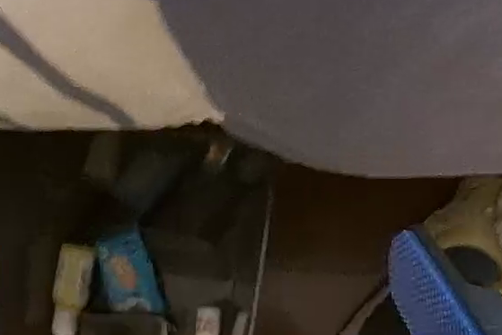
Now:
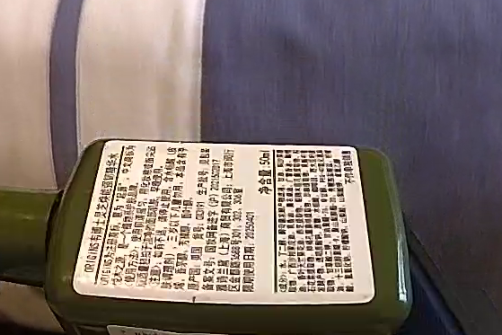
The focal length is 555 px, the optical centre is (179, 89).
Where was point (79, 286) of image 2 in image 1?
moved
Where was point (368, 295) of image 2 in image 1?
moved
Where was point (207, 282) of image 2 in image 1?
out of view
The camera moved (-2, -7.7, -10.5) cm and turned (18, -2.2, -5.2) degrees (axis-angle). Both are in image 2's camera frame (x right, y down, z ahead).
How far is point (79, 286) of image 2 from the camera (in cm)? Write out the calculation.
Same point in image 1: it moved, so can't triangulate
Estimated depth ≈ 8.7 cm
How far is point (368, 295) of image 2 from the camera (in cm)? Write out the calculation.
Same point in image 1: it moved, so can't triangulate
Estimated depth ≈ 8.1 cm
